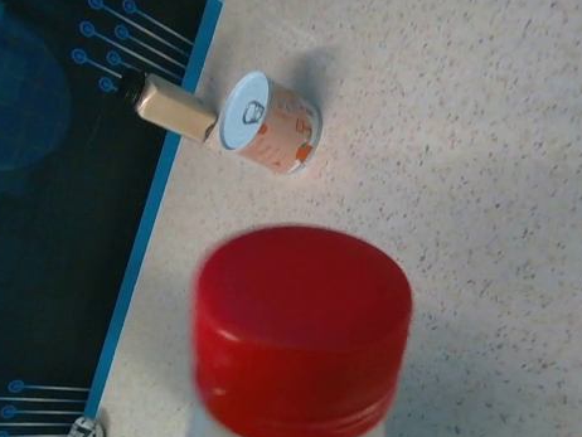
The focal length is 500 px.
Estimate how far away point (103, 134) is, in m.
0.670
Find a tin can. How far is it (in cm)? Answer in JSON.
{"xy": [268, 125], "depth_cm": 41.9}
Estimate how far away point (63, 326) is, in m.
0.686
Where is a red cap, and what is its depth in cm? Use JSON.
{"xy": [302, 307], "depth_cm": 6.7}
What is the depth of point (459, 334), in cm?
31.5
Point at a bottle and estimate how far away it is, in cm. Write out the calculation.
Location: (160, 102)
Endpoints: (156, 124), (176, 86)
Apparent size = √((176 - 156)² + (124 - 86)²) = 43 px
Actual size ≈ 4.9 cm
Depth = focal length · actual size / apparent size = 500 · 4.9 / 43 = 57.0 cm
